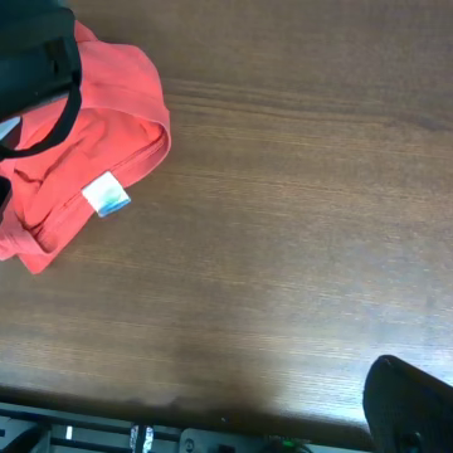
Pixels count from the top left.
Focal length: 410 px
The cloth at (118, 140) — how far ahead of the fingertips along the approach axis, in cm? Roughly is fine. 32 centimetres
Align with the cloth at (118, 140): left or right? left
